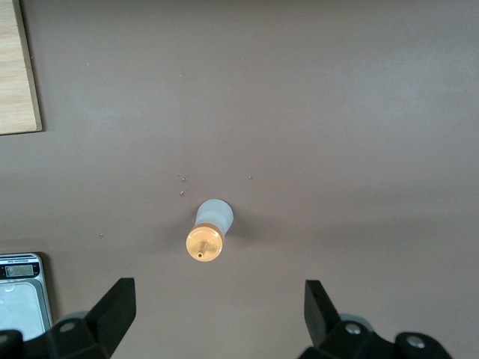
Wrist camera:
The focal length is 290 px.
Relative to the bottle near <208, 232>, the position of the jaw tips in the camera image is lower.
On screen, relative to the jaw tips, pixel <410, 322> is lower.
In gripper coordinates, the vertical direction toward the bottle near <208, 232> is down.
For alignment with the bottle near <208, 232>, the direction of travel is left.
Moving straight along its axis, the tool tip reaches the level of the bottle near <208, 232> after 244 mm.
